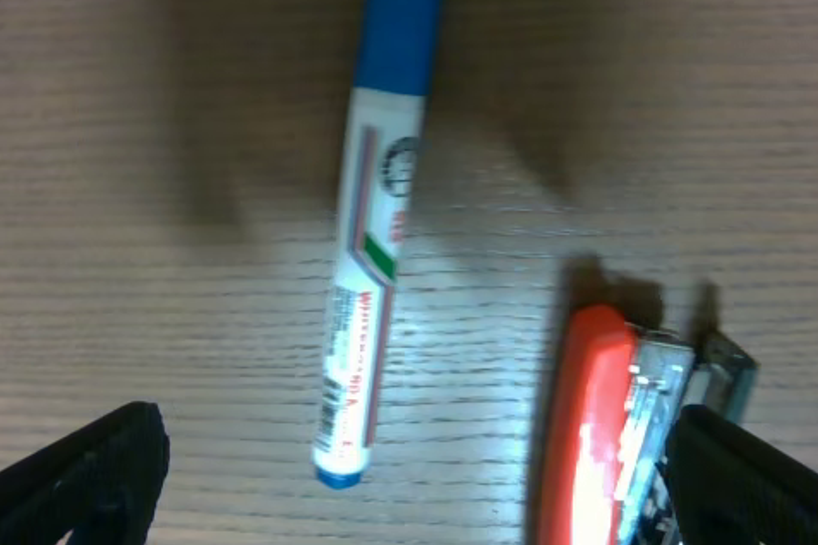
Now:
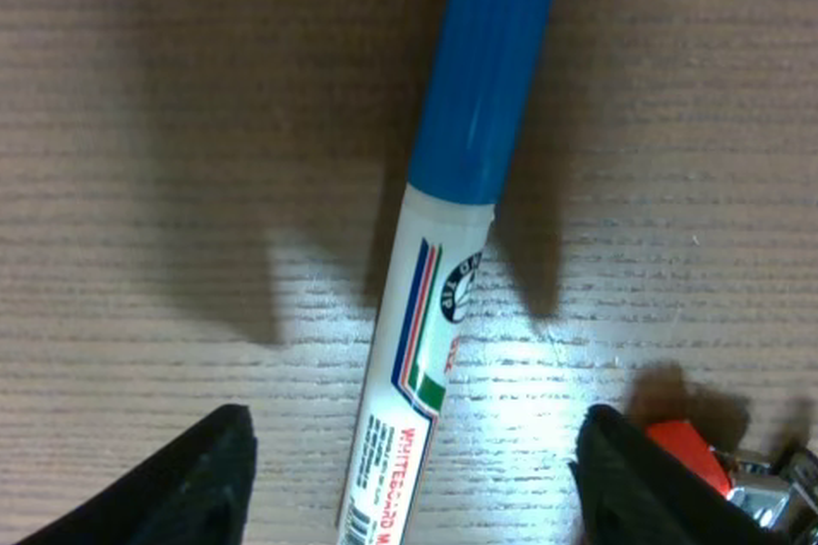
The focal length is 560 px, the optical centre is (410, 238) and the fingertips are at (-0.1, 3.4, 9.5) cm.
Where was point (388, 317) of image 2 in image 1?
[343, 197]
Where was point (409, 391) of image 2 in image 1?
[363, 257]
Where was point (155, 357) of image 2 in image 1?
[167, 260]
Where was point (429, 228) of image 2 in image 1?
[370, 116]
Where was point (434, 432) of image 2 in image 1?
[392, 304]
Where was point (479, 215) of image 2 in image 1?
[410, 103]
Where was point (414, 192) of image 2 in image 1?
[357, 89]
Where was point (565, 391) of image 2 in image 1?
[504, 281]
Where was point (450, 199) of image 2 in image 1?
[385, 90]
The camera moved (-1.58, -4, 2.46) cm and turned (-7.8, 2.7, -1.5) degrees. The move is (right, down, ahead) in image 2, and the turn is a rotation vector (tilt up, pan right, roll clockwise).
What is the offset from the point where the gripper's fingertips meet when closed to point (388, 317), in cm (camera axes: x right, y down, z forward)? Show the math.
Same point in image 1: (343, 197)
Lens distortion: small
Without the rotation = (343, 197) rotated by (7.8, -2.7, 1.5) degrees = (317, 116)
Shift in y = 116 - 317 = -201 px
Pixels from centre = 116 - 238 = -122 px
Depth = (focal length * move down - pixels from centre * move ahead) / shift = (560 * (-4) - (-122) * 2.46) / (-201) = (-2240 - (-300.12)) / (-201) = -1939.88 / (-201) = 9.7 cm
Right of the camera = (x - centre x) * depth / focal length = (388 - 410) * 9.7 / 560 = -0.4 cm
Down from the camera = (y - centre y) * depth / focal length = (317 - 238) * 9.7 / 560 = 1.4 cm
Offset = (right, down, depth) - fingertips = (-0.4, 1.4, 9.7) - (-0.1, 3.4, 9.5) = (-0.3, -2.0, 0.2) cm
If I closed now, would that point be between the fingertips? maybe
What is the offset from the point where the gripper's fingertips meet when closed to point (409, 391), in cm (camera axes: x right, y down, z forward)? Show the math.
Same point in image 1: (363, 257)
Lens distortion: small
Without the rotation = (363, 257) rotated by (7.8, -2.7, 1.5) degrees = (336, 179)
Shift in y = 179 - 391 = -212 px
Pixels from centre = 179 - 238 = -59 px
Depth = (focal length * move down - pixels from centre * move ahead) / shift = (560 * (-4) - (-59) * 2.46) / (-212) = (-2240 - (-145.14)) / (-212) = -2094.86 / (-212) = 9.9 cm
Right of the camera = (x - centre x) * depth / focal length = (409 - 410) * 9.9 / 560 = 0.0 cm
Down from the camera = (y - centre y) * depth / focal length = (391 - 238) * 9.9 / 560 = 2.7 cm
Offset = (right, down, depth) - fingertips = (0.0, 2.7, 9.9) - (-0.1, 3.4, 9.5) = (0.1, -0.7, 0.4) cm
If I closed now, would that point be between the fingertips? maybe
